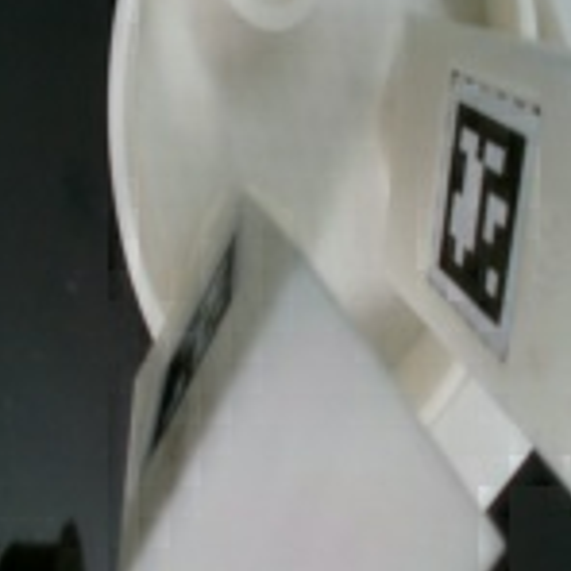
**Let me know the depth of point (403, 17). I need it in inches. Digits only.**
6.6

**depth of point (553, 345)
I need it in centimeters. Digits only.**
10.5

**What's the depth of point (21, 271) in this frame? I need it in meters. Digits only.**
0.172

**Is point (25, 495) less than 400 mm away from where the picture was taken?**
yes

